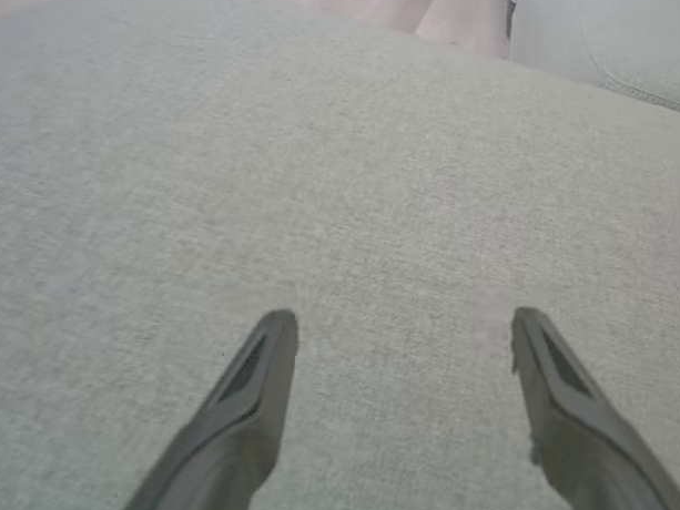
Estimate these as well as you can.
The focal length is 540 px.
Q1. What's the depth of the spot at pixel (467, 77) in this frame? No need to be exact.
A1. The z-distance from the camera to the spot at pixel (467, 77) is 37 centimeters.

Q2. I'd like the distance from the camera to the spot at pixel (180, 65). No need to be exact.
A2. Looking through the camera, the spot at pixel (180, 65) is about 32 centimeters away.

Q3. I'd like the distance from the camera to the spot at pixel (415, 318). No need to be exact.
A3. The range from the camera to the spot at pixel (415, 318) is 20 centimeters.

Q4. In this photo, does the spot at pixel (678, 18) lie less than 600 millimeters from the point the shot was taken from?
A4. Nope

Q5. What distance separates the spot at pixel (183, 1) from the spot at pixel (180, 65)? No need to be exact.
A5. Measured in 3D, the distance from the spot at pixel (183, 1) to the spot at pixel (180, 65) is 13 centimeters.

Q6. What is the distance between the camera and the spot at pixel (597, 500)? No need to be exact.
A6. Seen from the camera, the spot at pixel (597, 500) lies at a depth of 7 centimeters.

